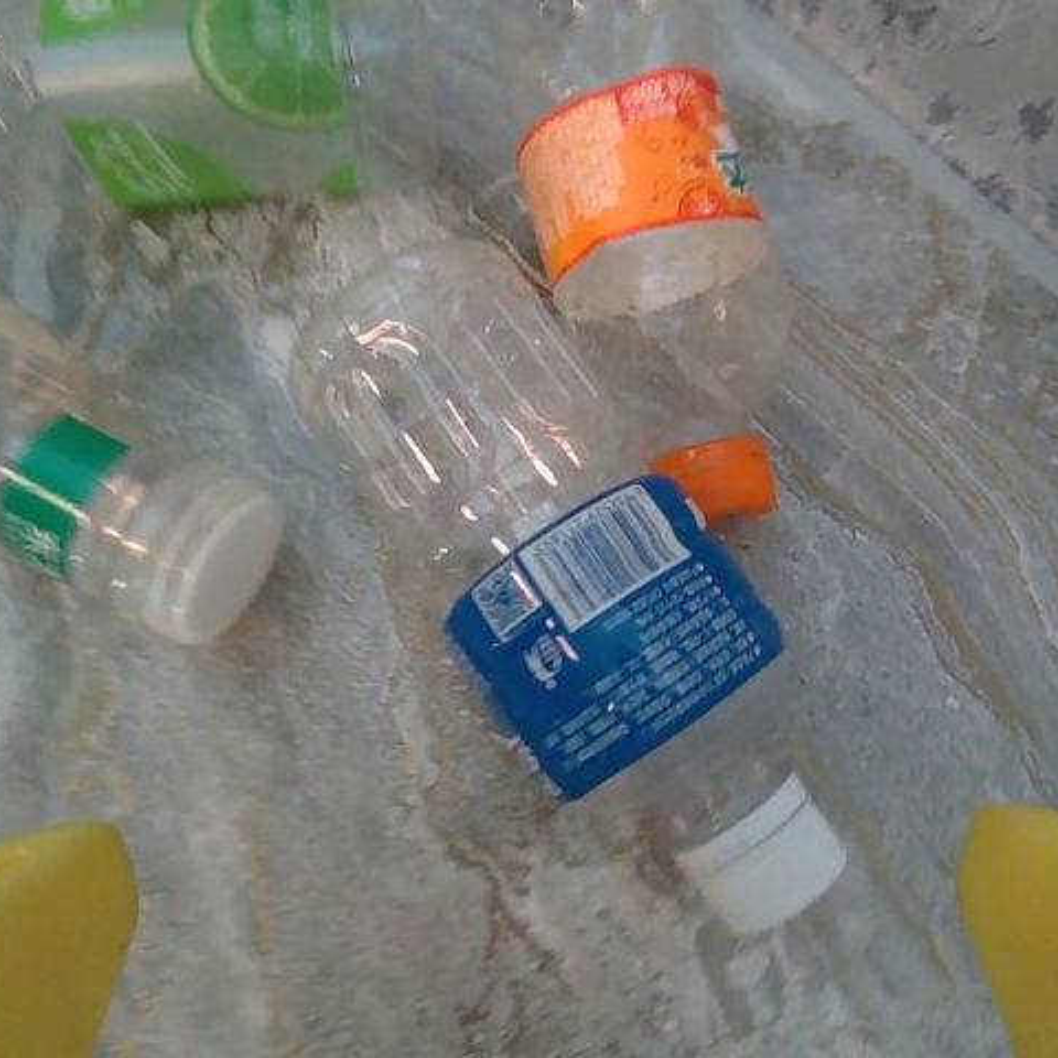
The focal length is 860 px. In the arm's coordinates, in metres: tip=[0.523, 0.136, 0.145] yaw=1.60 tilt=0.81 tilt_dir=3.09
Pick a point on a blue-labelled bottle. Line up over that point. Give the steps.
Blue-labelled bottle: pixel (618, 644)
Spot straight below the gripper: (501, 856)
Offset right in the image ≈ 0.019 m
Offset up in the image ≈ 0.037 m
Image right, in the arm's axes = (cos(yaw), sin(yaw)) = (cos(1.60), sin(1.60)) = (-0.029, 1.000)
Image up, in the arm's axes = (-sin(yaw), cos(yaw)) = (-1.000, -0.029)
Move = offset right · image right + offset up · image up = 0.019 · (-0.029, 1.000) + 0.037 · (-1.000, -0.029) = (-0.038, 0.018) m
Goal = tip + move = (0.523, 0.136) + (-0.038, 0.018) = (0.485, 0.154) m
Distance to move = √((-0.038)² + 0.018²) = 0.042 m
Lined up before the move (within 0.02 m)? 0.042 ≥ 0.02, so no
